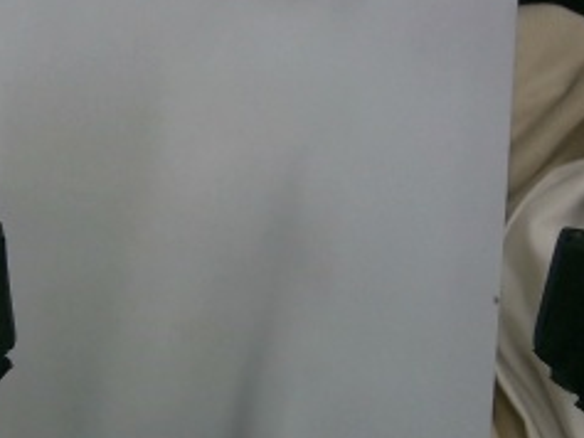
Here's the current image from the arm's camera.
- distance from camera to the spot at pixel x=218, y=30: 23.3 centimetres
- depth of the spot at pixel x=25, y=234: 20.0 centimetres
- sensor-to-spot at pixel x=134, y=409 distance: 19.0 centimetres
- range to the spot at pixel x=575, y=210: 27.4 centimetres
